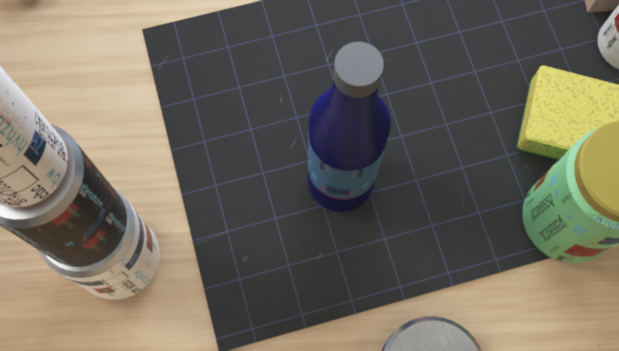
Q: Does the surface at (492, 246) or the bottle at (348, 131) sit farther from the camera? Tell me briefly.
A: The surface at (492, 246) is the more distant one.
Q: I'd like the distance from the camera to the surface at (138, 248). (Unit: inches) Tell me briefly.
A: Around 22.3 inches.
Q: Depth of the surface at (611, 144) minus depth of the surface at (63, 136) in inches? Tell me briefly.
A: The surface at (611, 144) sits 3.8 inches further back.
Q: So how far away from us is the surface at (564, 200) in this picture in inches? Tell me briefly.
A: 21.9 inches, roughly.
